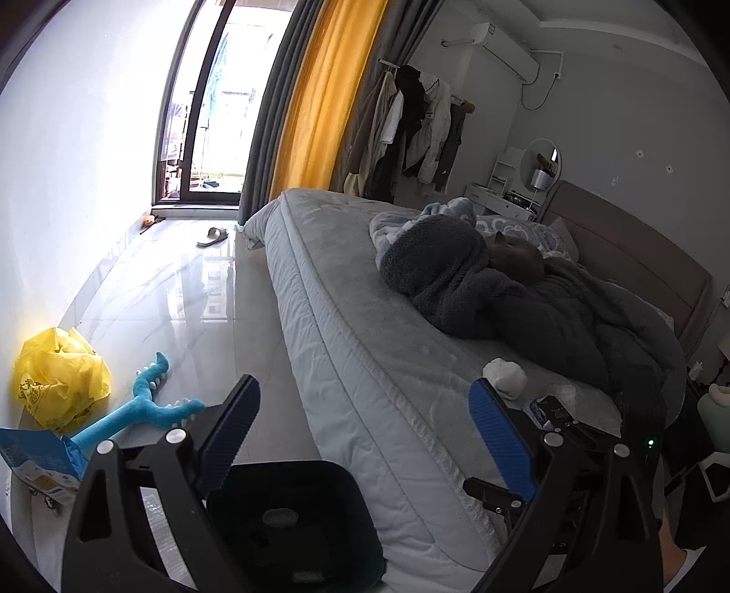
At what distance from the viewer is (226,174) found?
1.881 m

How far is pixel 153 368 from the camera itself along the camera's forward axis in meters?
0.645

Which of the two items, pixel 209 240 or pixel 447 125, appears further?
pixel 447 125

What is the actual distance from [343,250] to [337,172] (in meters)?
1.437

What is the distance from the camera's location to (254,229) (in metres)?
1.189

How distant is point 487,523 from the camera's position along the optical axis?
185 millimetres

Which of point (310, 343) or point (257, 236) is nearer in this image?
point (310, 343)

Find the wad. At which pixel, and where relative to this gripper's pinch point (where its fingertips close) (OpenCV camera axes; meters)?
(504,378), offset (0.189, 0.067, 0.200)

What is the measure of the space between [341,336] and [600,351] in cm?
58.2

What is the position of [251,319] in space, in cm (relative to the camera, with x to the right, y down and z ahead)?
(-42.9, 6.4, 102.7)

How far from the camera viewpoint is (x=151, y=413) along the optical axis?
52.6 centimetres

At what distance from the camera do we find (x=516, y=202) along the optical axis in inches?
83.04

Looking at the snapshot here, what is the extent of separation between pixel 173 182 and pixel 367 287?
2146 mm

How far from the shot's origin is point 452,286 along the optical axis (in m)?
0.449

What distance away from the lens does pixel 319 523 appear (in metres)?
0.458

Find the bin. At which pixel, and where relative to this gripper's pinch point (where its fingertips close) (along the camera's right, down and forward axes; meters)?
(292, 467), offset (-0.102, 0.205, 0.217)

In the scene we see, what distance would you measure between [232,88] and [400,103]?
1247 millimetres

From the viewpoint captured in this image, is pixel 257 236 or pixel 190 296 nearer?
pixel 190 296

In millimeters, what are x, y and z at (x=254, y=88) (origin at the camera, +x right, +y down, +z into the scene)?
(-807, -1592, 1524)
